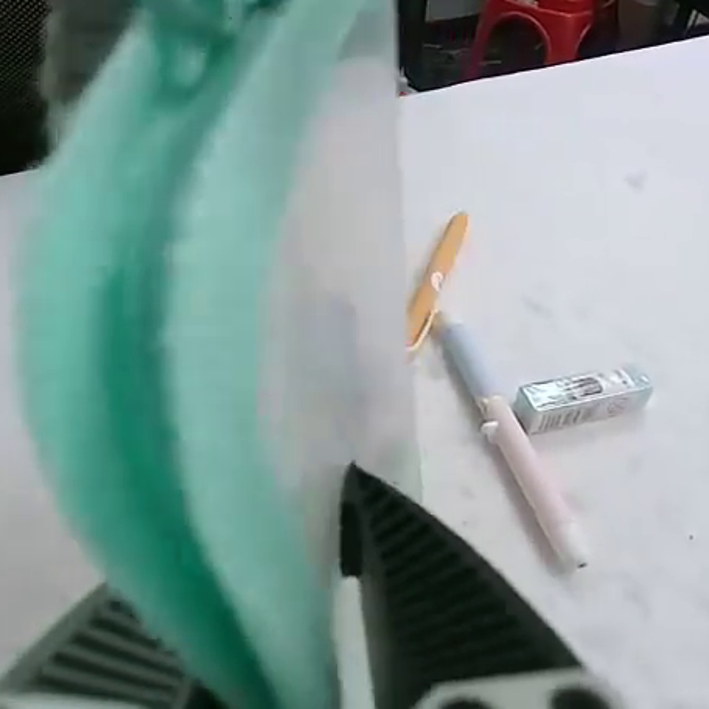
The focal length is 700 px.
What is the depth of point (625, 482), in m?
0.290
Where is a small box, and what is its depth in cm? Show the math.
Position in the image: (583, 398)
Opposite edges: (517, 411), (650, 385)
Apparent size = sqrt((650 - 517)^2 + (411 - 385)^2) = 136 px
True size ≈ 6.0 cm
Depth = focal length * true size / apparent size = 700 * 6.0 / 136 = 30.9 cm
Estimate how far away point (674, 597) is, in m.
0.254
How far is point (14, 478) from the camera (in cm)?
28.4
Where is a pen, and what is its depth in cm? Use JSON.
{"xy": [495, 419], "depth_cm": 30.4}
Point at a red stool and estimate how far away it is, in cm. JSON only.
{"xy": [557, 5], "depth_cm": 176.9}
